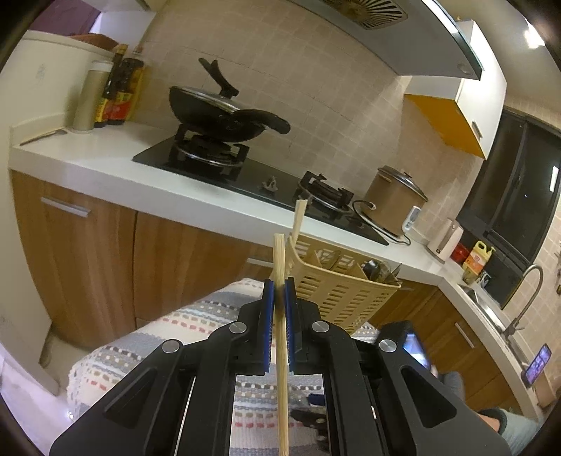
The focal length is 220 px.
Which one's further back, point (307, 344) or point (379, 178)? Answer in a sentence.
It would be point (379, 178).
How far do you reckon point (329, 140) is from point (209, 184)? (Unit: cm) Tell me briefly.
Roughly 72.1 centimeters.
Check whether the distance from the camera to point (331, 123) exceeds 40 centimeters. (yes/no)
yes
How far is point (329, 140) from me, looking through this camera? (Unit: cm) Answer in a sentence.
It's roughly 92.2 centimeters from the lens.
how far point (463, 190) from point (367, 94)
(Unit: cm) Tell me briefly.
Roughly 92.4 centimeters.
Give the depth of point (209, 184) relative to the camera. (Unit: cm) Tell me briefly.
Looks like 40.2 centimeters.
